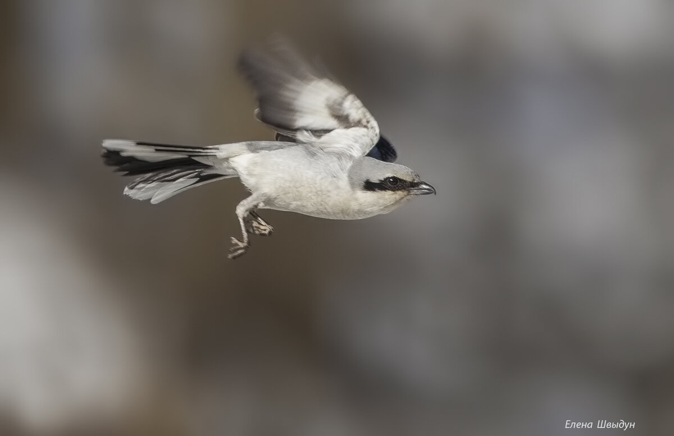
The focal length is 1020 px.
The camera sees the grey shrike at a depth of 71.1 centimetres.
